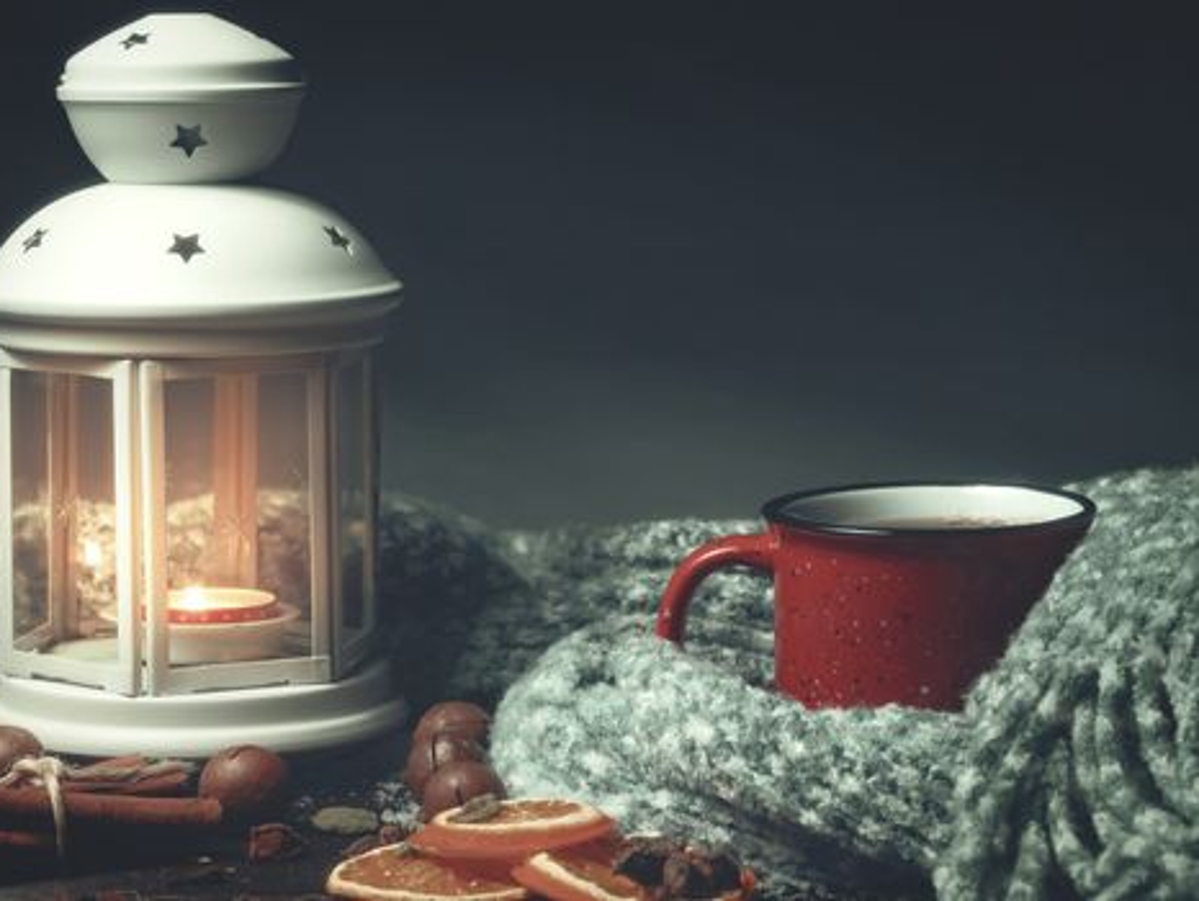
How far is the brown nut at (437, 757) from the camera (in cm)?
110.1
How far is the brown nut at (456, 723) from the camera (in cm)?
111.5
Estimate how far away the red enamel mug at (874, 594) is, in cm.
104.1
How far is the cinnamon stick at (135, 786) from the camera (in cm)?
107.8
